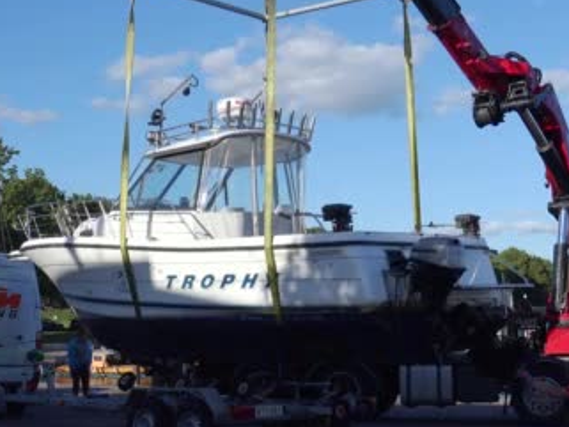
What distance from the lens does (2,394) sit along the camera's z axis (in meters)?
16.1

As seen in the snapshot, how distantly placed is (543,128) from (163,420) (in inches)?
354

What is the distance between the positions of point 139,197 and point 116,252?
1.50m

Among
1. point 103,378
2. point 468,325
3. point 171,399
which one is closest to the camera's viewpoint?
point 171,399

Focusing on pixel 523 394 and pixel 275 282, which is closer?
pixel 275 282

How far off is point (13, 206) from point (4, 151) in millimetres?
4309

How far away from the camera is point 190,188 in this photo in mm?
15303

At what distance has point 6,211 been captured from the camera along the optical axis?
56.9 m

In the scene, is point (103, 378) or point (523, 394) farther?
point (103, 378)

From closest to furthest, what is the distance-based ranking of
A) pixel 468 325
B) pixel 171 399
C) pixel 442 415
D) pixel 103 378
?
1. pixel 171 399
2. pixel 468 325
3. pixel 442 415
4. pixel 103 378

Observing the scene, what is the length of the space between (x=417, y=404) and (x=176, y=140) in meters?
5.25

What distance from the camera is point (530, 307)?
1626 cm

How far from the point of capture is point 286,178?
1607 centimetres

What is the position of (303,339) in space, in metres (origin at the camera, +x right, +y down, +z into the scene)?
(0.25, 1.64, 13.57)

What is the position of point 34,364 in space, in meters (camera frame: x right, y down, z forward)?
(-3.98, 2.40, 16.64)

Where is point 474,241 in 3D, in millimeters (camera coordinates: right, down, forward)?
(2704, 404, 14887)

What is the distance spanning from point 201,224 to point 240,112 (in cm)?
185

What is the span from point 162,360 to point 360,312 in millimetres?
2932

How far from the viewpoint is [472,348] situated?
15.2 meters

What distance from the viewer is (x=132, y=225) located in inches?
599

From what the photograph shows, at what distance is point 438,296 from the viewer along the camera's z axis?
1330 cm

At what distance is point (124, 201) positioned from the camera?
13406mm
